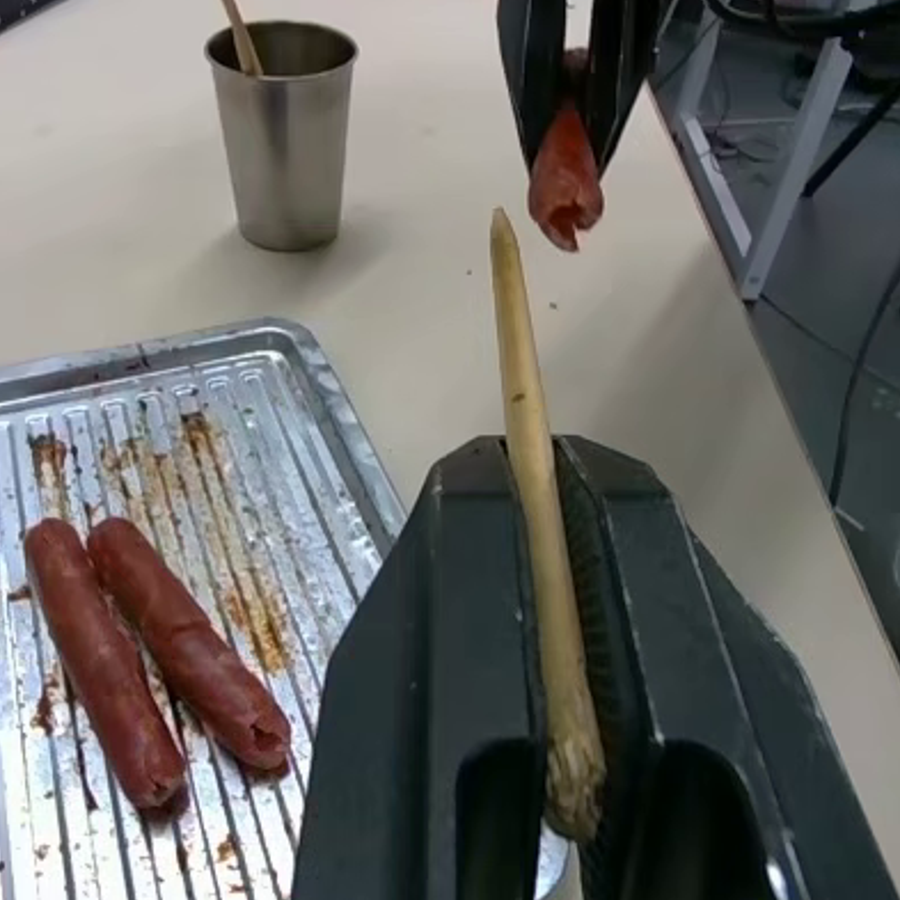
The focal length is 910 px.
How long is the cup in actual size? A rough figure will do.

10 cm.

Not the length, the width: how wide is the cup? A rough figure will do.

5 cm.

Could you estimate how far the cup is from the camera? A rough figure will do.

37 cm.

